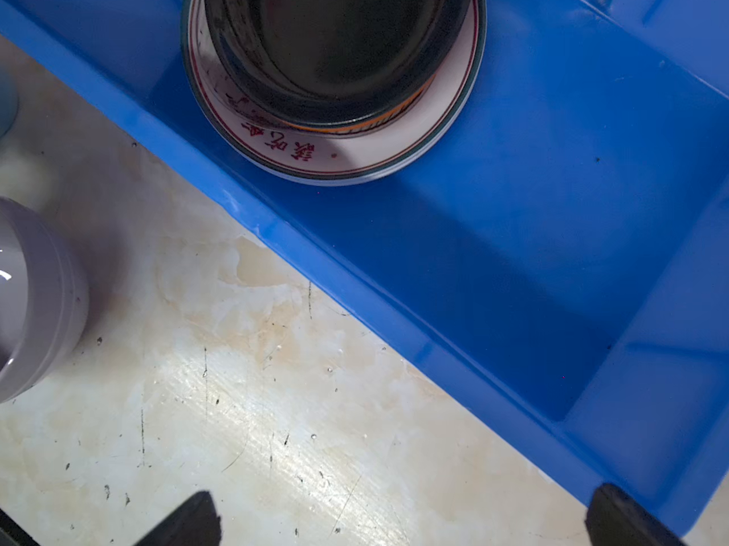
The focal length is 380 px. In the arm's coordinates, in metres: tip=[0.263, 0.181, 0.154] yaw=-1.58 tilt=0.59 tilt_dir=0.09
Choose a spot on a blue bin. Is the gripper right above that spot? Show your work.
Blue bin: at (630, 253)
Where the gripper would land: (414, 408)
Error right in the image ~ 0.131 m
Error up in the image ~ 0.087 m
Image right, in the arm's axes = (cos(yaw), sin(yaw)) = (cos(-1.58), sin(-1.58)) = (-0.009, -1.000)
Image up, in the arm's axes = (-sin(yaw), cos(yaw)) = (1.000, -0.009)
Move = error right * image right + error up * image up = 0.131 * (-0.009, -1.000) + 0.087 * (1.000, -0.009) = (0.086, -0.132) m
Target = tip + move = (0.263, 0.181) + (0.086, -0.132) = (0.349, 0.049) m
Length of the move = sqrt(0.086**2 + (-0.132)**2) = 0.158 m
Lined up (within 0.02 m)? 0.158 >= 0.02, so no
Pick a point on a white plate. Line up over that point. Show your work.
White plate: at (306, 157)
Where the gripper would land: (414, 408)
Error right in the image ~ -0.062 m
Error up in the image ~ 0.139 m
Image right, in the arm's axes = (cos(yaw), sin(yaw)) = (cos(-1.58), sin(-1.58)) = (-0.009, -1.000)
Image up, in the arm's axes = (-sin(yaw), cos(yaw)) = (1.000, -0.009)
Move = error right * image right + error up * image up = -0.062 * (-0.009, -1.000) + 0.139 * (1.000, -0.009) = (0.140, 0.061) m
Target = tip + move = (0.263, 0.181) + (0.140, 0.061) = (0.403, 0.242) m
Length of the move = sqrt(0.140**2 + 0.061**2) = 0.153 m
Lined up already (within 0.02 m)? 0.153 >= 0.02, so no
